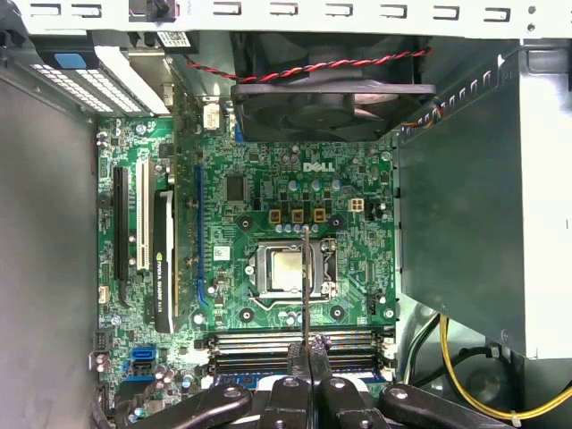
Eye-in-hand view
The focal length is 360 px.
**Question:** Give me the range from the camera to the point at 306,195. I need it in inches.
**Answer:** 11.6 in from the camera.

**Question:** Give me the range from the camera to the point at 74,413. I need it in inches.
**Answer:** 9.9 in from the camera.

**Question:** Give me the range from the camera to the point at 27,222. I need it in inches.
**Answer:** 8.3 in from the camera.

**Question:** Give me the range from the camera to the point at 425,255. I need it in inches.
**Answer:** 10.2 in from the camera.

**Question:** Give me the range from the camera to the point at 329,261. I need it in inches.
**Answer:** 11.6 in from the camera.

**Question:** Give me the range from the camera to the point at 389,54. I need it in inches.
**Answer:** 5.9 in from the camera.

